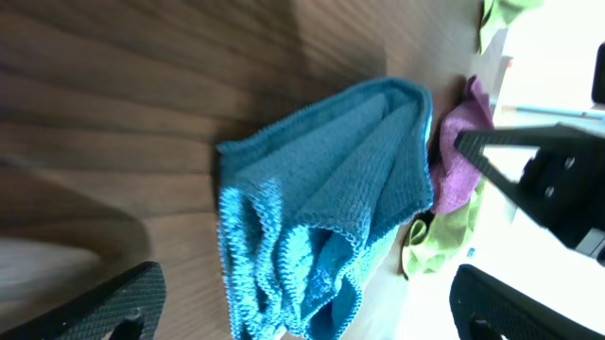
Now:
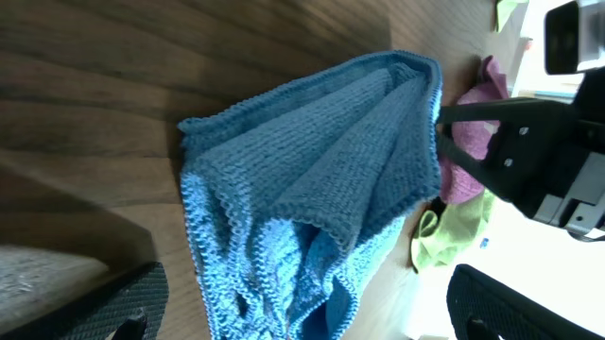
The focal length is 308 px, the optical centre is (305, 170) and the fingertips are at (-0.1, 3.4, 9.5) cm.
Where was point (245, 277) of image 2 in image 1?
[268, 276]
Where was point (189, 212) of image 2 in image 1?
[224, 220]
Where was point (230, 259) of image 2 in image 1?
[259, 259]
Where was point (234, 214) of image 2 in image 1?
[268, 222]
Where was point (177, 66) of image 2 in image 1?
[219, 100]
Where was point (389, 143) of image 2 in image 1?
[389, 163]
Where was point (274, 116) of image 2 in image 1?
[291, 139]
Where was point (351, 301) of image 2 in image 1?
[356, 298]
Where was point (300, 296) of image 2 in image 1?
[311, 293]
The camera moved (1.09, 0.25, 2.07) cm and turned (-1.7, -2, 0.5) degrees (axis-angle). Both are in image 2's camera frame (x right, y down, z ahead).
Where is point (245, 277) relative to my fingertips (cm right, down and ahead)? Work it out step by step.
Match in image 1: (268, 276)
Lens distortion: small
Corrected for the turn = (268, 276) rotated by (1.7, 2, -0.5) degrees = (280, 266)
Parallax in x = 280 - 245 = 35 px
Pixels from centre = 280 - 305 = -25 px
Depth = (focal length · move right - pixels from centre · move ahead) / parallax = (308 · 1.09 - (-25) · 2.07) / 35 = (335.72 - (-51.75)) / 35 = 387.47 / 35 = 11.1 cm
Right of the camera = (x - centre x) · depth / focal length = (245 - 305) · 11.1 / 308 = -2.2 cm
Down from the camera = (y - centre y) · depth / focal length = (277 - 170) · 11.1 / 308 = 3.9 cm
Offset = (right, down, depth) - fingertips = (-2.2, 3.9, 11.1) - (-0.1, 3.4, 9.5) = (-2.1, 0.5, 1.6) cm
Between the fingers? maybe
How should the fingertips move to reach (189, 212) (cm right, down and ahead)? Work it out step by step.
Match in image 1: (224, 220)
Lens distortion: small
Corrected for the turn = (224, 220) rotated by (1.7, 2, -0.5) degrees = (236, 211)
Parallax in x = 236 - 189 = 47 px
Pixels from centre = 236 - 305 = -69 px
Depth = (focal length · move right - pixels from centre · move ahead) / parallax = (308 · 1.09 - (-69) · 2.07) / 47 = (335.72 - (-142.83)) / 47 = 478.55 / 47 = 10.2 cm
Right of the camera = (x - centre x) · depth / focal length = (189 - 305) · 10.2 / 308 = -3.8 cm
Down from the camera = (y - centre y) · depth / focal length = (212 - 170) · 10.2 / 308 = 1.4 cm
Offset = (right, down, depth) - fingertips = (-3.8, 1.4, 10.2) - (-0.1, 3.4, 9.5) = (-3.7, -2.0, 0.7) cm
Between the fingers? maybe
